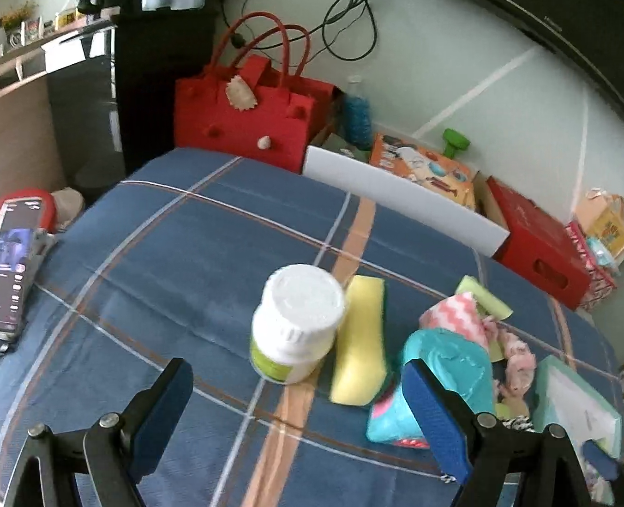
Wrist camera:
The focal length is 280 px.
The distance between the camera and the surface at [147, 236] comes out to 29 centimetres.
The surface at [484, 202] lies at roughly 59 centimetres from the camera.
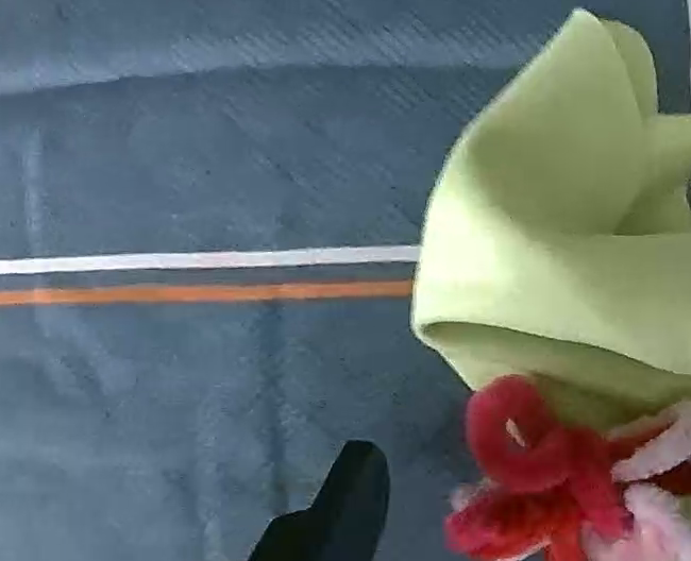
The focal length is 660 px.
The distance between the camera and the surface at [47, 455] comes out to 14 centimetres.
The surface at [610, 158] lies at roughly 11 centimetres from the camera.
